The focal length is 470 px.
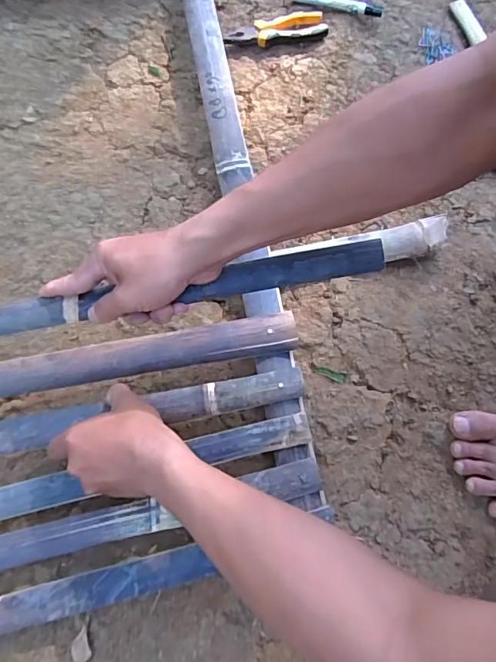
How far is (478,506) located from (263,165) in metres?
0.495

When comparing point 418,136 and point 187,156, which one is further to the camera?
point 187,156

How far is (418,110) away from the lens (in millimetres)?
298

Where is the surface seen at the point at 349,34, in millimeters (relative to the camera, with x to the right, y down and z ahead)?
(157, -455, 683)

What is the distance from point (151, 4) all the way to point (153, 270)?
565 mm

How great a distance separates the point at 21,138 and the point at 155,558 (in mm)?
568

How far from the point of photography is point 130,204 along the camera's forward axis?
2.070 feet

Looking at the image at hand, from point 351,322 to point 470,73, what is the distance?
12.52 inches

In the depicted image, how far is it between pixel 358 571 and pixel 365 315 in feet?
1.037

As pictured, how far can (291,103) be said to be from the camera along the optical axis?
65.8 centimetres

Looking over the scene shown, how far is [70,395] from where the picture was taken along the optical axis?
0.575 meters

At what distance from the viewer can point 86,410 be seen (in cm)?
52.6

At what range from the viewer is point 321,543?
32.4cm

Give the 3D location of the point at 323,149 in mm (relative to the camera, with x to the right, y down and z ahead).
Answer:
(55, -130, 326)

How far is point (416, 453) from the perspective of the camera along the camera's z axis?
53.4 cm

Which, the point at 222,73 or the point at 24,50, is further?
the point at 24,50

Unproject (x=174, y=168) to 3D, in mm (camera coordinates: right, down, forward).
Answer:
(-98, -226, 642)

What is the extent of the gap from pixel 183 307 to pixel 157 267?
0.180 ft

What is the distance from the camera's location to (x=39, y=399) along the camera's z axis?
577 mm

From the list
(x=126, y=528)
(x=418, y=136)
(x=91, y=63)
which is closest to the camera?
(x=418, y=136)

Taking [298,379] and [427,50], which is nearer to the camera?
[298,379]

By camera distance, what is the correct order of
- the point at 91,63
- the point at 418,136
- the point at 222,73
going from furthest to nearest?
the point at 91,63
the point at 222,73
the point at 418,136

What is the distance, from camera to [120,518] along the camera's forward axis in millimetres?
503
